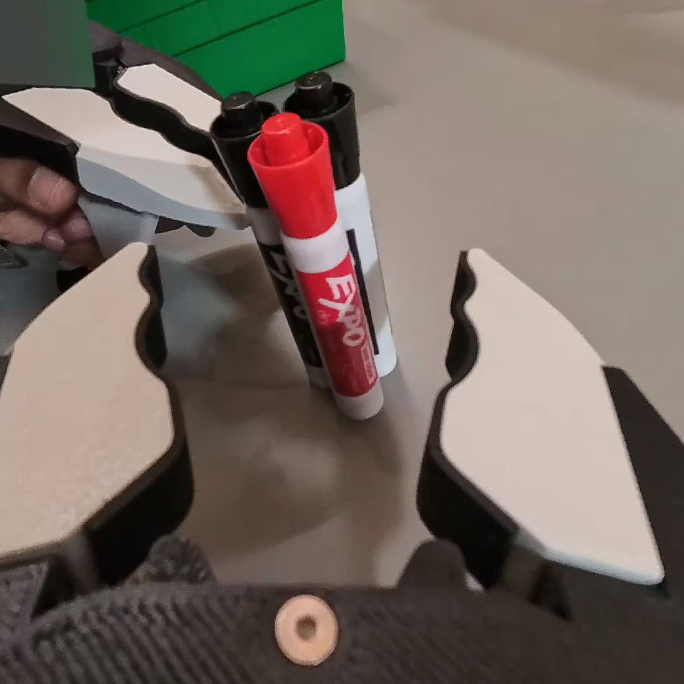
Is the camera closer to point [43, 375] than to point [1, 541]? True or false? false
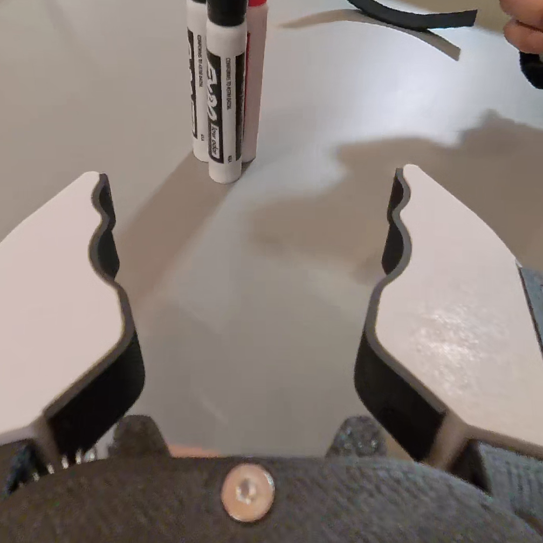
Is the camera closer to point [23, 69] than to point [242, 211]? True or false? false
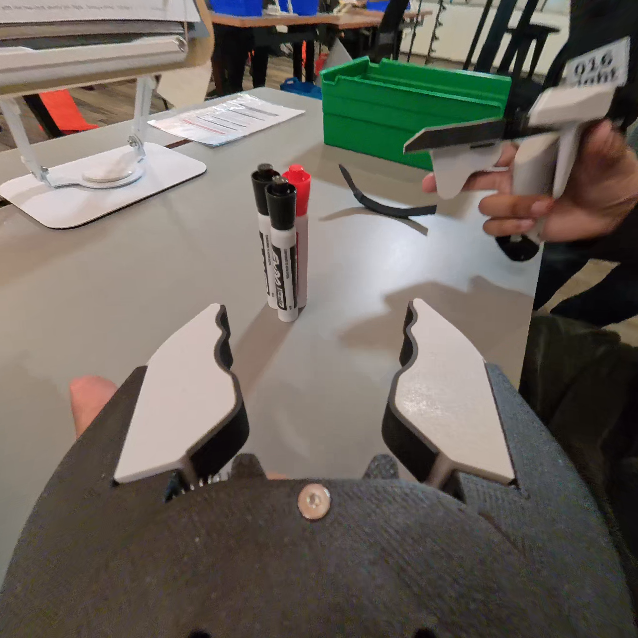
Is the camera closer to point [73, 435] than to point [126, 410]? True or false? false
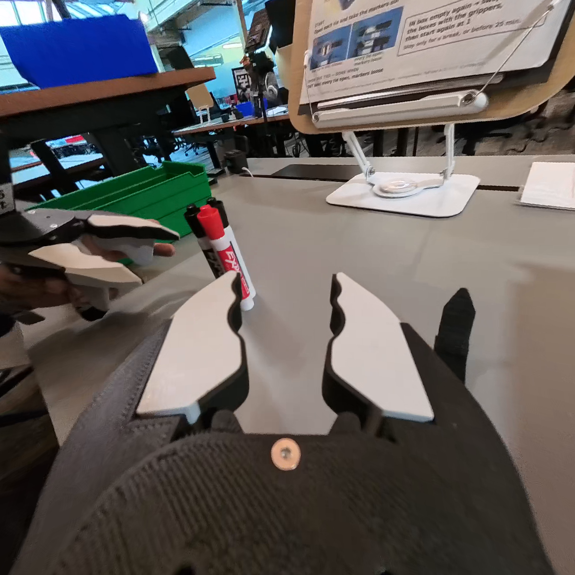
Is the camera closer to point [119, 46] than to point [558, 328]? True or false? false
